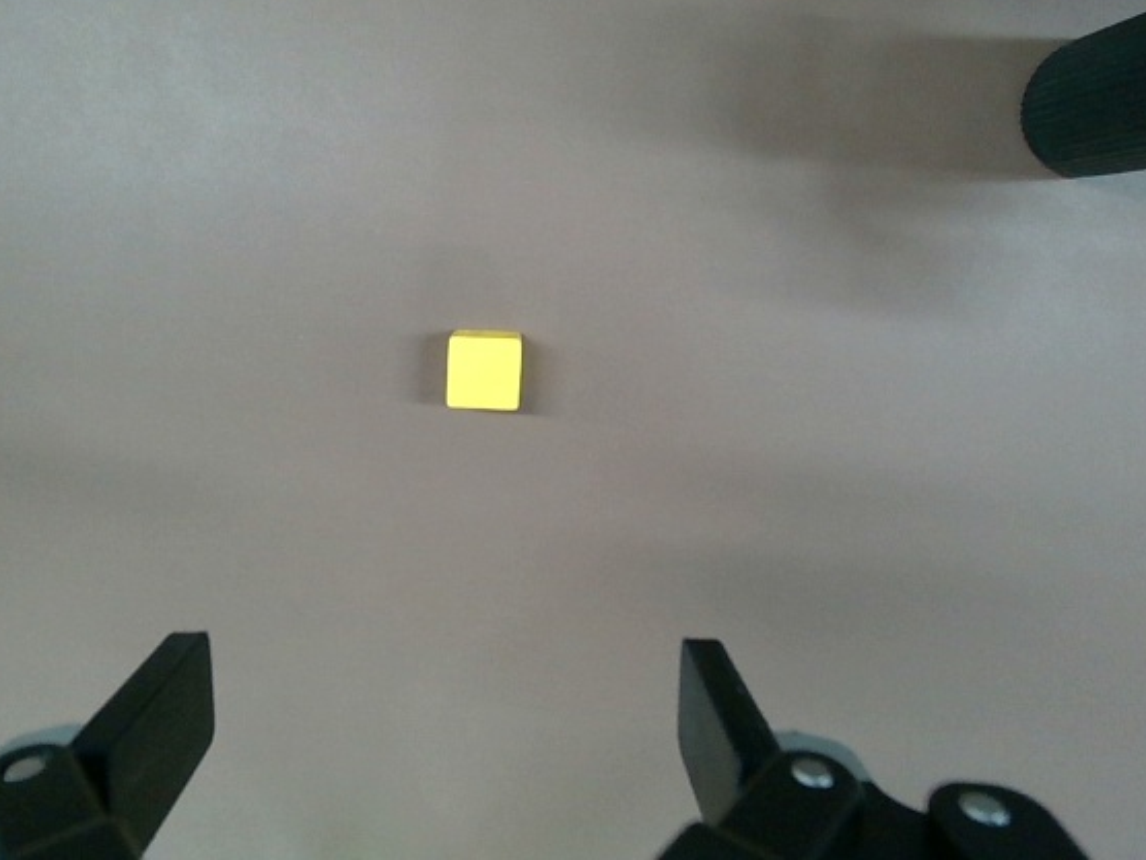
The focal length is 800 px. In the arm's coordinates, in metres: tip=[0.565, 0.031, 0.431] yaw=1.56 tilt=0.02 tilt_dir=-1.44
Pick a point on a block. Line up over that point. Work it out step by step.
Block: at (483, 372)
Going straight down, the gripper lands at: (497, 388)
Gap right in the image: about -0.010 m
Gap up in the image: about 0.011 m
Image right, in the arm's axes = (cos(yaw), sin(yaw)) = (cos(1.56), sin(1.56)) = (0.011, 1.000)
Image up, in the arm's axes = (-sin(yaw), cos(yaw)) = (-1.000, 0.011)
Move = gap right * image right + gap up * image up = -0.010 * (0.011, 1.000) + 0.011 * (-1.000, 0.011) = (-0.011, -0.010) m
New position = tip + move = (0.565, 0.031) + (-0.011, -0.010) = (0.554, 0.021) m
Distance to move = sqrt((-0.011)^2 + (-0.010)^2) = 0.015 m
Lined up before the move (within 0.02 m)? 0.015 < 0.02, so yes
